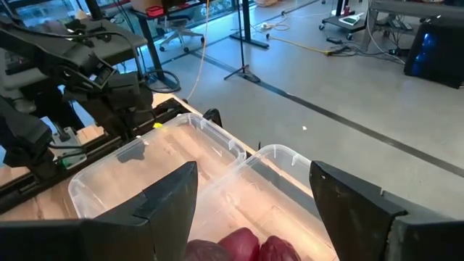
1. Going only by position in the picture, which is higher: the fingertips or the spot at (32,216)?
the fingertips
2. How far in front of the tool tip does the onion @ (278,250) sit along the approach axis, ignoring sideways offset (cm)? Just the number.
16.8
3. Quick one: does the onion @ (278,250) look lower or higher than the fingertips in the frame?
lower
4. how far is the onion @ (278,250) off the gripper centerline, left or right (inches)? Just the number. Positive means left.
-2.0
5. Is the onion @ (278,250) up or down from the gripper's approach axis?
down
